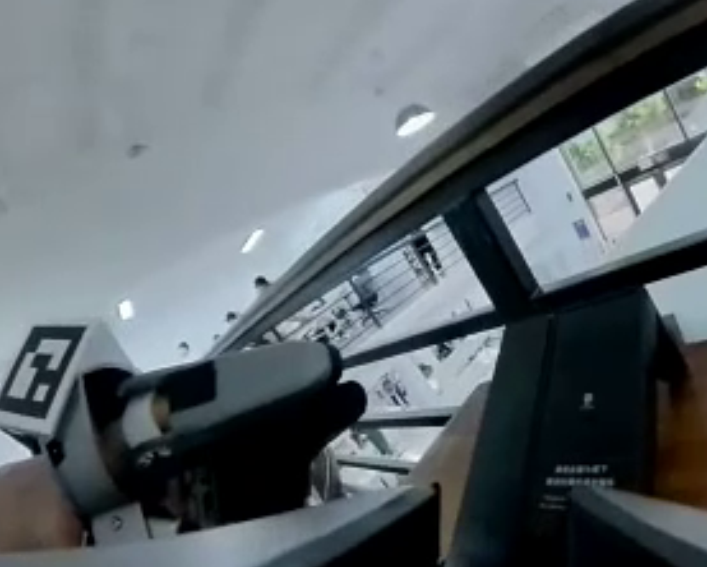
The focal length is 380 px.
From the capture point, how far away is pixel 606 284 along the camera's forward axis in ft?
1.506

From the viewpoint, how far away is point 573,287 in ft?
1.627

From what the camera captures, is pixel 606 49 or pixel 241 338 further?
pixel 241 338

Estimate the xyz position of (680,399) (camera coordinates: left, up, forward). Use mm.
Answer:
(-313, -118, 277)

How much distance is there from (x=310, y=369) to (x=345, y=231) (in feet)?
2.362

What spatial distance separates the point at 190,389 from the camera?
0.171 meters

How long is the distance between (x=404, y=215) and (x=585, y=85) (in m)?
0.403

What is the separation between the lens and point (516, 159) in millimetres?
510

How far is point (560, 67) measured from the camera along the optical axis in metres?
0.388

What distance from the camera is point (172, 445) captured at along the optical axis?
0.536ft

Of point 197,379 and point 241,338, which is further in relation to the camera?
point 241,338

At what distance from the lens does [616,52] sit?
33.1 cm

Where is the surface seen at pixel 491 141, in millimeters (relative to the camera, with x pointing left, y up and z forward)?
(-188, 211, 522)

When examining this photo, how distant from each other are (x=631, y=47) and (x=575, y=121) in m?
0.122

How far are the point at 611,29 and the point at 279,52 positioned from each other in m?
5.319

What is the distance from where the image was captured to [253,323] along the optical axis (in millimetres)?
1476
